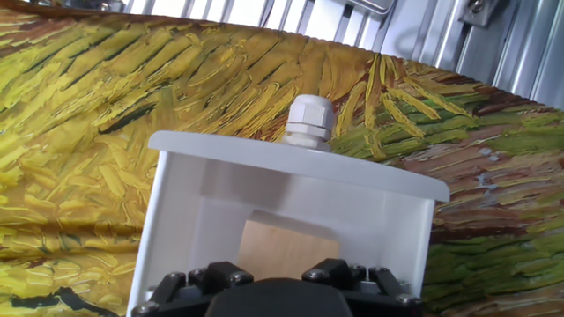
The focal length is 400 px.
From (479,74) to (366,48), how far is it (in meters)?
0.116

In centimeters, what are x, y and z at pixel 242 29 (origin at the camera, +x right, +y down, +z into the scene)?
(-4.2, -12.8, 40.5)

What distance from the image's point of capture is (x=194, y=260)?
297 millimetres

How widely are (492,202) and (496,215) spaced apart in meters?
0.014

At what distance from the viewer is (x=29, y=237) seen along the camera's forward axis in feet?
1.309

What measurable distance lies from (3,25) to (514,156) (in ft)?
1.766

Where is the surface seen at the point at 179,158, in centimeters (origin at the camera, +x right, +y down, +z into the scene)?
(-6.4, 0.2, 24.2)

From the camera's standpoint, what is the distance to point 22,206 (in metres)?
0.408

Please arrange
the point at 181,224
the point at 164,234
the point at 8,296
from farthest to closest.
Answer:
the point at 8,296, the point at 181,224, the point at 164,234

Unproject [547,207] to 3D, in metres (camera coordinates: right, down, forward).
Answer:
(0.259, 0.052, 0.394)

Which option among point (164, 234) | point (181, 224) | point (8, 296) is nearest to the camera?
point (164, 234)

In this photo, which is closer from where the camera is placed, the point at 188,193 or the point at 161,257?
the point at 161,257

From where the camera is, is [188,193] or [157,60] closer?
[188,193]

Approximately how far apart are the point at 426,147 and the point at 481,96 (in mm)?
73

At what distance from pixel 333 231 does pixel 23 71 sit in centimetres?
36.0

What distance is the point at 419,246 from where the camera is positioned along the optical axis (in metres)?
0.214

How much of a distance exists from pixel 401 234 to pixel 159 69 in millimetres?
297

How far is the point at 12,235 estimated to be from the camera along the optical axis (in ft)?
1.305

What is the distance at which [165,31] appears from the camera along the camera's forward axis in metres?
0.409

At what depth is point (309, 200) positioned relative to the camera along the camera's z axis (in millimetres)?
295

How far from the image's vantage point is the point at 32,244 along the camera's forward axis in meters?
0.397

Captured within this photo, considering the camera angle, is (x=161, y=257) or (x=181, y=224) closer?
(x=161, y=257)

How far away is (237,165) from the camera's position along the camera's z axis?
0.302 meters
